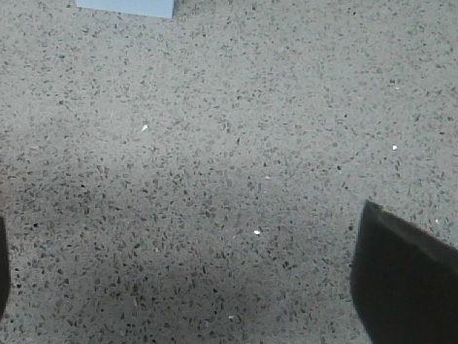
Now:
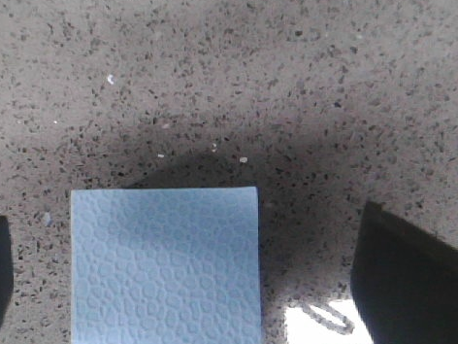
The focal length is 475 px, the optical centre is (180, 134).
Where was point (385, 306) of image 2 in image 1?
on the gripper
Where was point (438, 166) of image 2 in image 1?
out of view
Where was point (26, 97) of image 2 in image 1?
out of view
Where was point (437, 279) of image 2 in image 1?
on the gripper
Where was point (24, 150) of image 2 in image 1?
out of view
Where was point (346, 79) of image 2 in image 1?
out of view
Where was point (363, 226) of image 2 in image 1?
on the gripper
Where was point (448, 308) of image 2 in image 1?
on the gripper
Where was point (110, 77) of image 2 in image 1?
out of view
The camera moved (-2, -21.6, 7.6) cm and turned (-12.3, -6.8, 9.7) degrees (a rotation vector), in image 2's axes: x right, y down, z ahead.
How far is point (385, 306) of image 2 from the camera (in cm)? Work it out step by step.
Same point in image 1: it moves with the camera, so can't triangulate
Depth by eye ~ 8.8 cm
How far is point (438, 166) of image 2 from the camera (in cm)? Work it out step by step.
Same point in image 1: out of view, so can't triangulate
Depth by eye ~ 19.7 cm
